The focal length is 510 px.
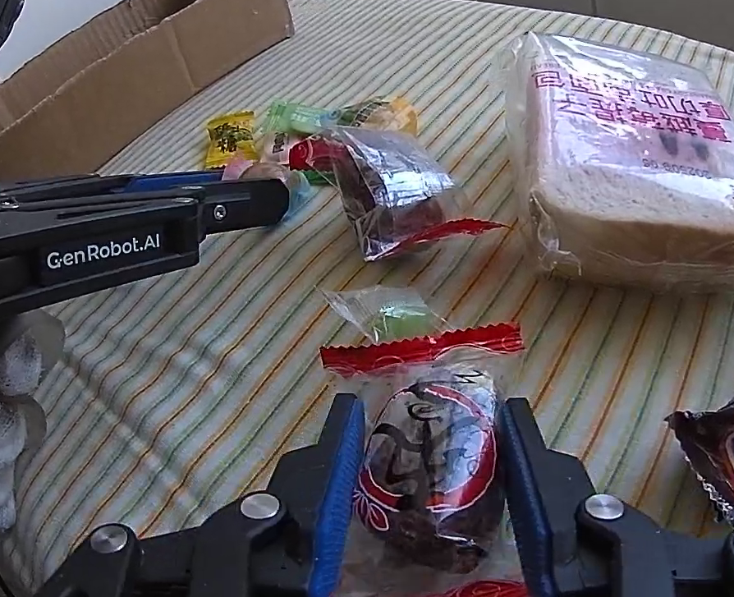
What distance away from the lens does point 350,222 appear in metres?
0.177

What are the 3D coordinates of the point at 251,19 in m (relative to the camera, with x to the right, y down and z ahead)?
(-0.086, -0.194, 0.311)

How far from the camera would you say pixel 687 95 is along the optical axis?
14.5cm

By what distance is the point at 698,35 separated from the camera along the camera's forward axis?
1.530 feet

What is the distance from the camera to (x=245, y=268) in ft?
0.620

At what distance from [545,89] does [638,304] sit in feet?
0.248

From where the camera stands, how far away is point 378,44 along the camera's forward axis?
297mm

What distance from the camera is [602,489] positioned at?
11.1 centimetres

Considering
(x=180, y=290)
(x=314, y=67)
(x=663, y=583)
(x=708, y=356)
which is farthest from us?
(x=314, y=67)

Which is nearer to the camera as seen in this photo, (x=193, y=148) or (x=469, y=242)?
(x=469, y=242)

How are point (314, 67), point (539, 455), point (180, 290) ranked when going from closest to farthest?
1. point (539, 455)
2. point (180, 290)
3. point (314, 67)

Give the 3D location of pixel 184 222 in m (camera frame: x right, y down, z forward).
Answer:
(-0.050, -0.020, 0.130)

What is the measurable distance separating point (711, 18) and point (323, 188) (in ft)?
1.860

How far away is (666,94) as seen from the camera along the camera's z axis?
14.6 centimetres

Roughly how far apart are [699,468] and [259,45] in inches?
14.15

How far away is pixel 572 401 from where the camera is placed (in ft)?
0.421

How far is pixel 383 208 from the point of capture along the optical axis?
14.9 centimetres

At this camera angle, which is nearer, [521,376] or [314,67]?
[521,376]

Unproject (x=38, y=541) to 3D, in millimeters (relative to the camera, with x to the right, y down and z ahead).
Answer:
(-116, 84, 133)

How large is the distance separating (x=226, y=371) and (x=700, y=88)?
0.658 ft

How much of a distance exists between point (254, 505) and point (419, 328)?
79 mm

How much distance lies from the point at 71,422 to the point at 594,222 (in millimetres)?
187
